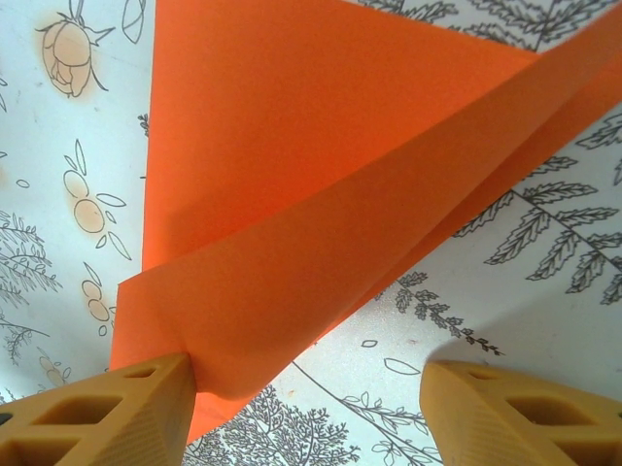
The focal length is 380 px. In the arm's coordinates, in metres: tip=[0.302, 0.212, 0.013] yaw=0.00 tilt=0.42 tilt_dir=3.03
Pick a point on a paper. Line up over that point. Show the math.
Paper: pixel (284, 238)
Where the gripper would land: (325, 353)
Error right in the image: about -0.006 m
Error up in the image: about 0.036 m
Image right, in the arm's axes = (cos(yaw), sin(yaw)) = (cos(0.00), sin(0.00)) = (1.000, 0.000)
Image up, in the arm's axes = (-sin(yaw), cos(yaw)) = (0.000, 1.000)
Move = error right * image right + error up * image up = -0.006 * (1.000, 0.000) + 0.036 * (0.000, 1.000) = (-0.006, 0.036) m
New position = tip + move = (0.302, 0.212) + (-0.006, 0.036) = (0.296, 0.248) m
Distance to move = sqrt((-0.006)^2 + 0.036^2) = 0.036 m
Already lined up (within 0.02 m)? 0.036 >= 0.02, so no
